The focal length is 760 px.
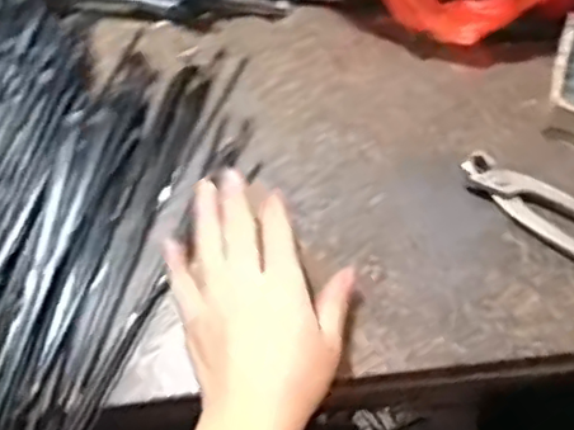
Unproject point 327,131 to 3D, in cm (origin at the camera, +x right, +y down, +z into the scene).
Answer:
(2.8, -5.8, 52.7)

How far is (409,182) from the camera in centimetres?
50.5

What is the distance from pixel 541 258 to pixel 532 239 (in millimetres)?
15

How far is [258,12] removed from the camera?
581 millimetres

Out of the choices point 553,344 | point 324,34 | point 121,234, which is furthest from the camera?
point 324,34

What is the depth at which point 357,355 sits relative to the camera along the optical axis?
453 mm

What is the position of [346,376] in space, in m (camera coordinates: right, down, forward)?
(0.035, 0.096, 0.449)

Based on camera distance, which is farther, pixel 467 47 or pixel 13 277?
pixel 467 47

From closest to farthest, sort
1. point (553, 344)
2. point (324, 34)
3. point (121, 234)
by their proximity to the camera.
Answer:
1. point (553, 344)
2. point (121, 234)
3. point (324, 34)

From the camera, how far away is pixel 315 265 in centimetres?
47.7

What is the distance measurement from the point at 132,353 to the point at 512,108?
306 millimetres

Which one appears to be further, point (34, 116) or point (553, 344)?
point (34, 116)

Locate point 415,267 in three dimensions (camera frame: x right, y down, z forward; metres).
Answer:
(0.083, 0.033, 0.478)

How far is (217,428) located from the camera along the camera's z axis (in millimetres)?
376

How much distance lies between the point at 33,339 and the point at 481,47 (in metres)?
0.359

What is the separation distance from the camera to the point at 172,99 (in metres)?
0.547

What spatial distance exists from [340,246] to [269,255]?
0.076 m

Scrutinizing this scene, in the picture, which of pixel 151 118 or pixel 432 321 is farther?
pixel 151 118

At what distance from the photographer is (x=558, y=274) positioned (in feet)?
1.568

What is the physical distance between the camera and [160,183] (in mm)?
519

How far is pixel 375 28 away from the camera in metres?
0.570

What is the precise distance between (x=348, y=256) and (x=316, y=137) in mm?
91

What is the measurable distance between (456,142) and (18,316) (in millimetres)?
300
